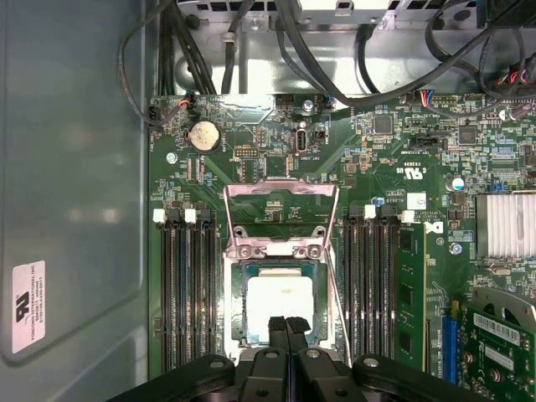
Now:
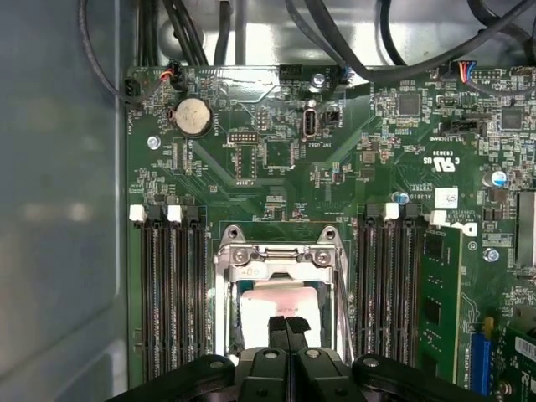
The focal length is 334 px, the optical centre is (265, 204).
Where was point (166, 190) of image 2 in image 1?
[182, 197]
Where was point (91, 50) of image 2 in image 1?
[127, 85]
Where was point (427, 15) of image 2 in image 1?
[396, 52]
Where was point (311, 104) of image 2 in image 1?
[302, 125]
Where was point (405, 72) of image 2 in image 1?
[379, 98]
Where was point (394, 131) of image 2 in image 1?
[371, 146]
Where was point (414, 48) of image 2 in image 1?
[386, 78]
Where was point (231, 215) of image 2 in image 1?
[237, 218]
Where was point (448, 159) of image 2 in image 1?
[417, 169]
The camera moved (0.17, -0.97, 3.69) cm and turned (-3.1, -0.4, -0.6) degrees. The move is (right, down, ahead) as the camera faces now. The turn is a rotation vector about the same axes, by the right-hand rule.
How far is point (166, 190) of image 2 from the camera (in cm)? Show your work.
In image 1: (182, 197)
Lens distortion: small
Without the rotation = (182, 197) rotated by (3.1, 0.4, 0.6) degrees = (184, 178)
Shift in x = 184 - 166 = 18 px
Pixels from centre = 184 - 265 = -81 px
Depth = (focal length * move right - pixels from centre * move ahead) / shift = (334 * 0.17 - (-81) * 3.69) / 18 = (56.78 - (-298.89)) / 18 = 355.67 / 18 = 19.8 cm
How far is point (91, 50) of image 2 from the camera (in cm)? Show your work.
In image 1: (127, 85)
Lens distortion: small
Without the rotation = (127, 85) rotated by (3.1, 0.4, 0.6) degrees = (128, 63)
Shift in x = 128 - 91 = 37 px
Pixels from centre = 128 - 265 = -137 px
Depth = (focal length * move right - pixels from centre * move ahead) / shift = (334 * 0.17 - (-137) * 3.69) / 37 = (56.78 - (-505.53)) / 37 = 562.31 / 37 = 15.2 cm
